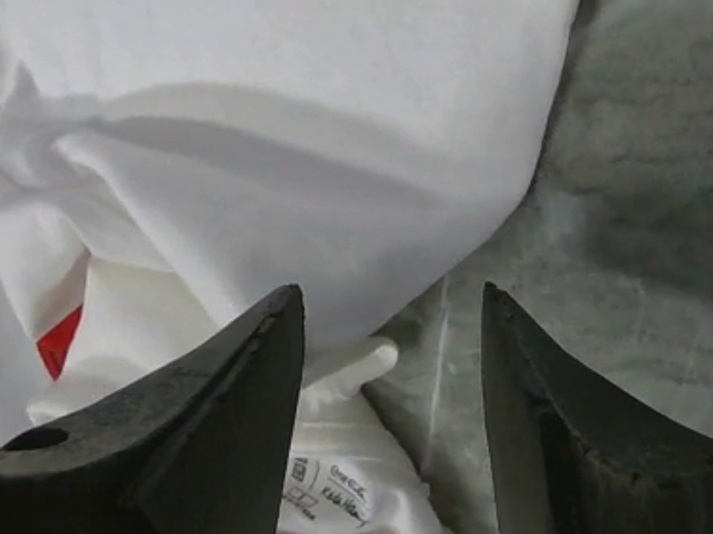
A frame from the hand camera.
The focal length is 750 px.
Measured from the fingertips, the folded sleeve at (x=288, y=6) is 8 centimetres away.
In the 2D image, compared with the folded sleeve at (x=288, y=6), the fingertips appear lower.
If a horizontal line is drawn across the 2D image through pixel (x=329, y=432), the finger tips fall above it.
